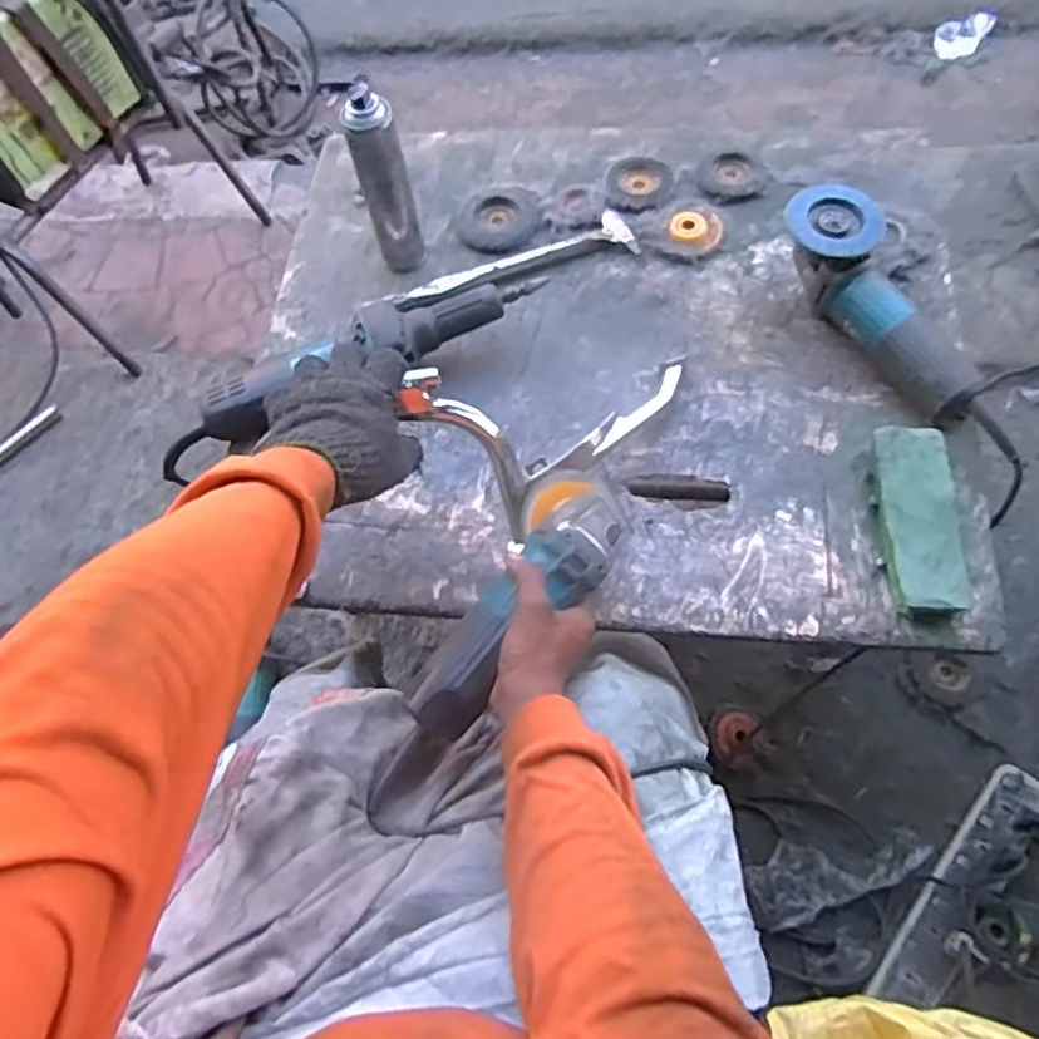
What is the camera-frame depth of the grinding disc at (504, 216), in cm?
94.1
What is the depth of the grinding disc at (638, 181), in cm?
94.7
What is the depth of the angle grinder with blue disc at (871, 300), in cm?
79.3
